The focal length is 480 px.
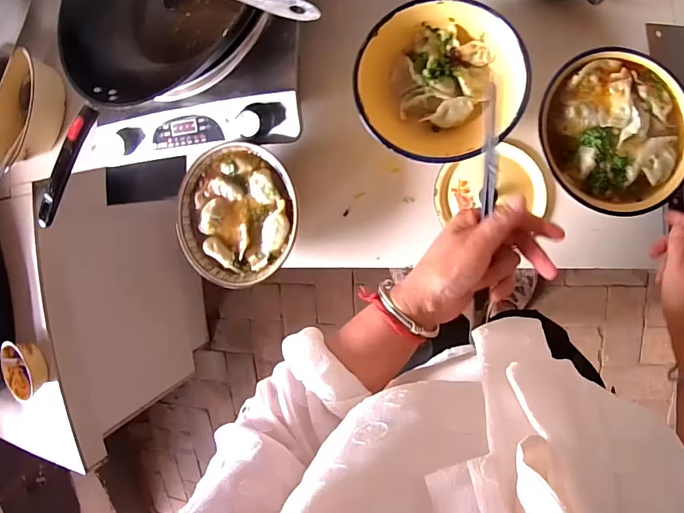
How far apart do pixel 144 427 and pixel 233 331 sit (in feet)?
2.220

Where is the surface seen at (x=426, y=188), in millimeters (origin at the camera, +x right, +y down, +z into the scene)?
(101, -83, 573)

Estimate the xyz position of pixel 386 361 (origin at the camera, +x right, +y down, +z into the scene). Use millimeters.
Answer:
(35, 85, 384)

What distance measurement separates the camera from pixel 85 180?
99.5 cm

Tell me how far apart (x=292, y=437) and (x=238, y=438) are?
4.5cm

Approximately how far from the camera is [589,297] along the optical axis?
1.180 metres

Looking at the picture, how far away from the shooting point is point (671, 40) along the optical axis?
0.448m

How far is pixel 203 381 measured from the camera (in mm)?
1693

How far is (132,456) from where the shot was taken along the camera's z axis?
1.690 metres

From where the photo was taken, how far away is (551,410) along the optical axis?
0.238m

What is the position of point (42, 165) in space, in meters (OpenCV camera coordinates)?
(-0.588, -0.172, 0.773)

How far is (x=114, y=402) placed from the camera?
98.2 centimetres

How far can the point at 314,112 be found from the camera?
0.608m

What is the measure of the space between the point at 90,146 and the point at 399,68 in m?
0.568

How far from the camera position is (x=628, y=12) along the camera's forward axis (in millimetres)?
460

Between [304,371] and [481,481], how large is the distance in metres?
0.198

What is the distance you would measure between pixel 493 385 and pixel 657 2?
53.0 centimetres

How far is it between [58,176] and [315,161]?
1.141 feet
